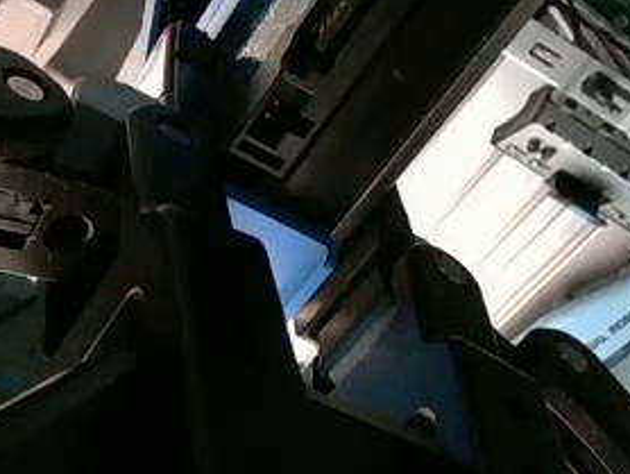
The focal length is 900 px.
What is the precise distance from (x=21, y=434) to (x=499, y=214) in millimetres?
524

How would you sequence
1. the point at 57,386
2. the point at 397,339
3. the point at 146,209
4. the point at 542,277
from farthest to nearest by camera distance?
the point at 542,277 > the point at 397,339 > the point at 146,209 > the point at 57,386

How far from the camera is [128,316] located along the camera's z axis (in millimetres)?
94

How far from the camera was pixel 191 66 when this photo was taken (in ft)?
0.482

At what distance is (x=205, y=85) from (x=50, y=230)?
4.6cm

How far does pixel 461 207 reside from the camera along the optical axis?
0.574 meters

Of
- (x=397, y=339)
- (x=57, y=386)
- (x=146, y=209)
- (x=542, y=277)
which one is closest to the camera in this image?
(x=57, y=386)

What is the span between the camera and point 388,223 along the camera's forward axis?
14.2 centimetres

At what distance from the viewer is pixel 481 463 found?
0.092m

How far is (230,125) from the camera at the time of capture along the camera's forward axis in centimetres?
13.7

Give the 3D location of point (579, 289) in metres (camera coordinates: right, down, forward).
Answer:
(0.167, 0.032, 0.601)

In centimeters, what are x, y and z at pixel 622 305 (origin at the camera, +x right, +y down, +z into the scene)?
(18.3, 4.0, 56.7)

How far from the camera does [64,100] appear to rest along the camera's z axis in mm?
108

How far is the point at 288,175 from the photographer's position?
13.7cm

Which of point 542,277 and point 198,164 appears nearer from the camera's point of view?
point 198,164

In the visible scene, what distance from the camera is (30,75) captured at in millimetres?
108

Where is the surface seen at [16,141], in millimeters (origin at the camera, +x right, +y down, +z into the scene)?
(-34, -11, 100)

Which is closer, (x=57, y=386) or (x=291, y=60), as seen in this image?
(x=57, y=386)

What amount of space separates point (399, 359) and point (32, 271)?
47 millimetres

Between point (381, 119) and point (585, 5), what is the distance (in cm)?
38.3

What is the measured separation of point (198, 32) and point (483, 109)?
0.400 meters

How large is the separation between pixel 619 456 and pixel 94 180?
0.073 metres

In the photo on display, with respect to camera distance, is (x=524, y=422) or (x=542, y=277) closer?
(x=524, y=422)
